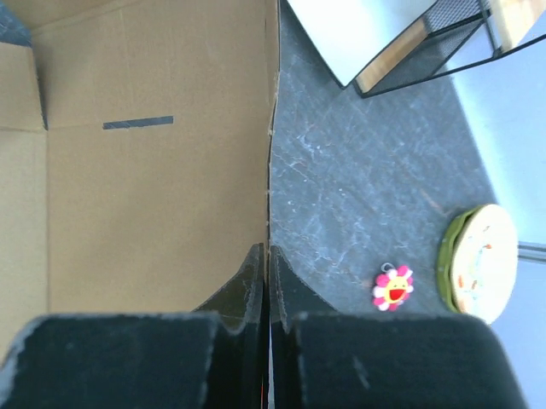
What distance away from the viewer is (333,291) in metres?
0.41

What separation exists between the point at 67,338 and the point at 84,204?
0.693ft

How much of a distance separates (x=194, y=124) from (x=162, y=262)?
0.255ft

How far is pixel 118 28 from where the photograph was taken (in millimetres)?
186

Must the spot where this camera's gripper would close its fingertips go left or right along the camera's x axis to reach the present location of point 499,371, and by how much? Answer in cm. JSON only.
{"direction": "right", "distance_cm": 2.3}

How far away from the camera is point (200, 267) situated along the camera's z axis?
0.17m

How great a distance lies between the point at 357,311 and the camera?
1.429 feet

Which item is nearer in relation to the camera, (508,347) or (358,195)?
(358,195)

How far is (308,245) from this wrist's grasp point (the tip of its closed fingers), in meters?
0.24

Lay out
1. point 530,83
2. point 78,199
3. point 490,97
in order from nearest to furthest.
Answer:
point 78,199 < point 530,83 < point 490,97

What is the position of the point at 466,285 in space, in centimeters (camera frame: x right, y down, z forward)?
(31.9, 13.1, 54.1)

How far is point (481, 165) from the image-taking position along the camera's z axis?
1.924 feet

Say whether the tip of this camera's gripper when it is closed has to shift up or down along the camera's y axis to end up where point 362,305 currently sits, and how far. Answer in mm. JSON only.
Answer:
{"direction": "down", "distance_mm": 112}

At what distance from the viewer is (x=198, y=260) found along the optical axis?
0.17 metres

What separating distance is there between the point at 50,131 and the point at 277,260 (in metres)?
0.21

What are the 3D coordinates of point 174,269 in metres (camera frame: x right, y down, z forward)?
(-0.053, 0.035, 0.183)

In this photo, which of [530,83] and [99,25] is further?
[530,83]

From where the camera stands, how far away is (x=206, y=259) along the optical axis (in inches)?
6.80

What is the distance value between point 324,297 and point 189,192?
0.28 metres

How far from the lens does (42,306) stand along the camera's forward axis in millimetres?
243

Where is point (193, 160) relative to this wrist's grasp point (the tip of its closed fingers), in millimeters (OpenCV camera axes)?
(-38, -44, 23)

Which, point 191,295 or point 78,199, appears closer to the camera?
point 191,295

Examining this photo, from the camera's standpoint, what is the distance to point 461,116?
0.55m

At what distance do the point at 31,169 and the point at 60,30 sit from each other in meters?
0.10

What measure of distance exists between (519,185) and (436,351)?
725 mm

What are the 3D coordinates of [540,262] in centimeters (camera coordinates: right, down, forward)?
(53.1, 11.2, 65.1)

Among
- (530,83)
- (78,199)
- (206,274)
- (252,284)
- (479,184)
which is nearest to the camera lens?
(252,284)
